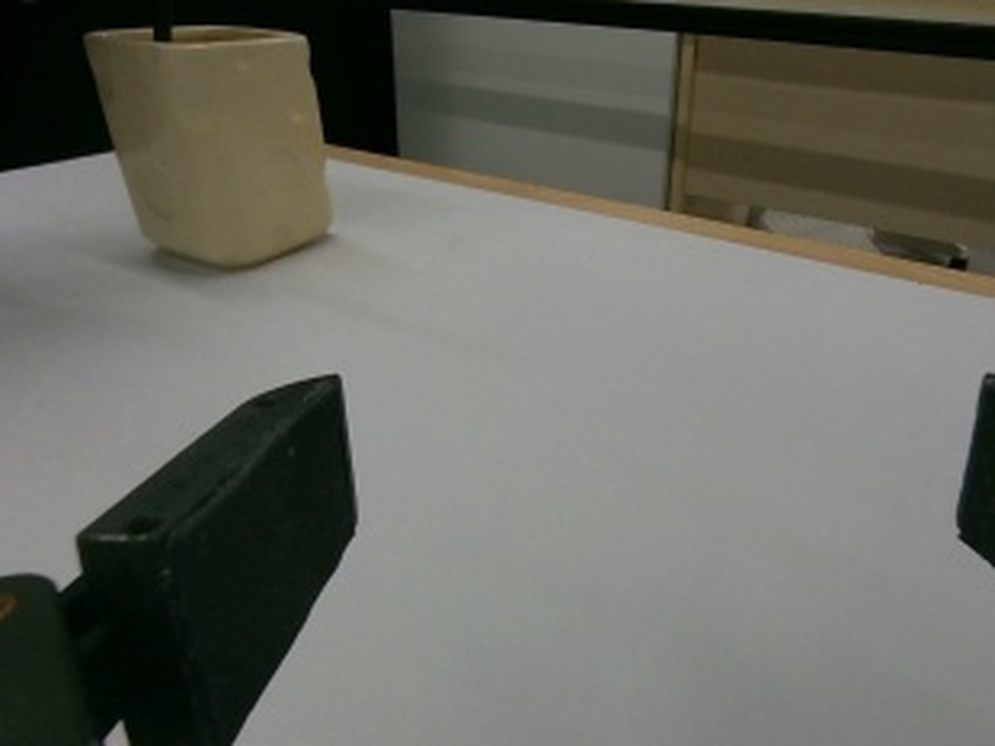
Q1. The cup less wide than 4 centimetres? Answer yes or no.
A1. no

